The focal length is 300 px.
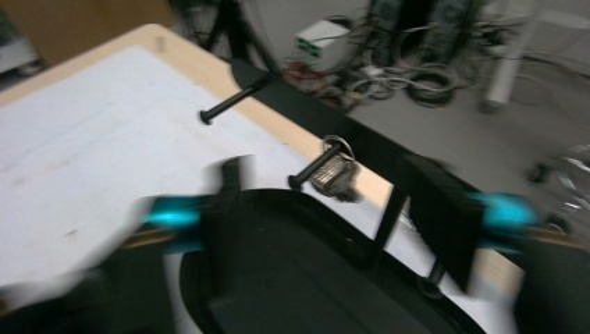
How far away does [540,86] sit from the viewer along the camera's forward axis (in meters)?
1.479

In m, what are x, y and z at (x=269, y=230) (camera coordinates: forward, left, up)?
(0.315, 0.026, -0.066)

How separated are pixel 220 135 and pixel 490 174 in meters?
1.202

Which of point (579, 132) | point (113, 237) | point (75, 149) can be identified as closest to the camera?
point (113, 237)

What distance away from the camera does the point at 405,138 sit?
4.391 feet

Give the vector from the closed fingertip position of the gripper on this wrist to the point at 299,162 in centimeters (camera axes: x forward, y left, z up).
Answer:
(25.4, 0.2, 1.2)

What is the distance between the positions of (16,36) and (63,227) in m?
1.989

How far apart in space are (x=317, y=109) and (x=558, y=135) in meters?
1.615

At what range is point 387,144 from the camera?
134 millimetres

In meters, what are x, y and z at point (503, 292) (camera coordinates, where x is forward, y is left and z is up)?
(0.269, -0.187, -0.113)

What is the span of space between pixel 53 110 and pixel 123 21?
1587 mm

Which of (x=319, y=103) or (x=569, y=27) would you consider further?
(x=569, y=27)

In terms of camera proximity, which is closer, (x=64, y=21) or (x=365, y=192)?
(x=365, y=192)

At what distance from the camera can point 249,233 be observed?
12.39 inches

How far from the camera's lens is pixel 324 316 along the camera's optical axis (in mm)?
265

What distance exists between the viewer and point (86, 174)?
37.5cm

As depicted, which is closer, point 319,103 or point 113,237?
point 319,103

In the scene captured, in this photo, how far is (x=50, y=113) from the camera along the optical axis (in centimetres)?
44.9

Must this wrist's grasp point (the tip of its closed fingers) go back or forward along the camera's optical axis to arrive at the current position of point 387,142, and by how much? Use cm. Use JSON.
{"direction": "forward", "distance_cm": 2.1}

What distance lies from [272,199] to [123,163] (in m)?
0.208

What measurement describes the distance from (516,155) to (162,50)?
4.514ft

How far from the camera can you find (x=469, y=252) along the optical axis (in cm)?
6.6

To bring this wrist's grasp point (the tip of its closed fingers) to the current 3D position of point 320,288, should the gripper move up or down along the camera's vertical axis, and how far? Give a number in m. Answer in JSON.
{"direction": "down", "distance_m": 0.106}

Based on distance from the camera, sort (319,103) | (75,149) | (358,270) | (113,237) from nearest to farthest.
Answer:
(319,103) < (358,270) < (113,237) < (75,149)

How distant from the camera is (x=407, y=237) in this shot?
0.304 metres

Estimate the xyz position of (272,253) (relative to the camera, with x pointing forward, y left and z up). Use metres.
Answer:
(0.301, 0.022, -0.087)

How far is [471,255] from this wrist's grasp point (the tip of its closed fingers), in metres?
0.057
